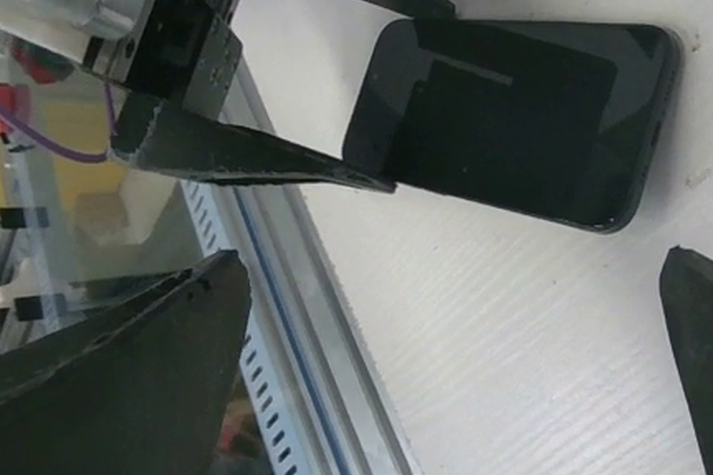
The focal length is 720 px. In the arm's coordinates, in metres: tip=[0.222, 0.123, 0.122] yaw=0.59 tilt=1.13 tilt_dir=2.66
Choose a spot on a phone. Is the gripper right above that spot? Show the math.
Phone: at (507, 116)
Where the gripper would land: (707, 243)
Gap right in the picture ≈ -0.071 m
Gap up in the picture ≈ 0.045 m
Picture right, in the arm's axes = (cos(yaw), sin(yaw)) = (cos(0.59), sin(0.59)) = (0.831, 0.556)
Picture up, in the arm's axes = (-sin(yaw), cos(yaw)) = (-0.556, 0.831)
Move = gap right × picture right + gap up × picture up = -0.071 × (0.831, 0.556) + 0.045 × (-0.556, 0.831) = (-0.084, -0.002) m
Goal = tip + move = (0.222, 0.123) + (-0.084, -0.002) = (0.138, 0.121) m
Length of the move = √((-0.084)² + (-0.002)²) = 0.084 m
Lined up (within 0.02 m)? 0.084 ≥ 0.02, so no
